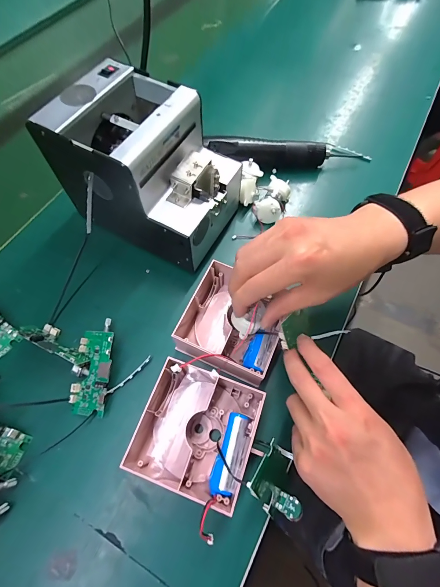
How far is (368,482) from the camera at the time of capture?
0.21 meters

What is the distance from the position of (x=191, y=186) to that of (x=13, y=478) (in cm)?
32.9

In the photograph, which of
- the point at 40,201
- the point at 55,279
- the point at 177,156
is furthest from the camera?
the point at 40,201

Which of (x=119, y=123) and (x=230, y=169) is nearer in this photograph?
(x=119, y=123)

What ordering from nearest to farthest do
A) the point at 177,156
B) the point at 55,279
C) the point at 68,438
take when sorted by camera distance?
the point at 68,438 < the point at 177,156 < the point at 55,279

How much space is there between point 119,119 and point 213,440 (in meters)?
0.34

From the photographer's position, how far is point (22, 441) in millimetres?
291

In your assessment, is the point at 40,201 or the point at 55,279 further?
the point at 40,201

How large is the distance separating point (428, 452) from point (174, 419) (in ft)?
0.91

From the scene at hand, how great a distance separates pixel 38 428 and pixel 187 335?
0.18m

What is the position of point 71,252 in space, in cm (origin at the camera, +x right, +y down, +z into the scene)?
(-20.1, -5.5, 39.5)

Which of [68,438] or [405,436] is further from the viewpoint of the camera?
[405,436]

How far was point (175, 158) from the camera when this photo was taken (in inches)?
13.34

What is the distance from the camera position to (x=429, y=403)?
1.286 ft

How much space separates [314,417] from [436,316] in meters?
1.14

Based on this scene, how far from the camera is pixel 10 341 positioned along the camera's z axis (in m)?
0.33

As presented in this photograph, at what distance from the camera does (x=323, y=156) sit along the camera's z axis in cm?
44.0

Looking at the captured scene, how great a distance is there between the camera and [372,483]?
21.2 centimetres

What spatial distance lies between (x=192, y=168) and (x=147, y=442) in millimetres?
285

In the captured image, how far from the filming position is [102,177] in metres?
0.29

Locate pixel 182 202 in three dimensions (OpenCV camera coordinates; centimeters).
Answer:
(-4.1, -10.0, 32.3)

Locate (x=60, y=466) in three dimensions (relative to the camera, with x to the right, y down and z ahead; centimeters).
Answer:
(-15.4, 16.8, 28.3)

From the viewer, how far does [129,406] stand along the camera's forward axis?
314 mm
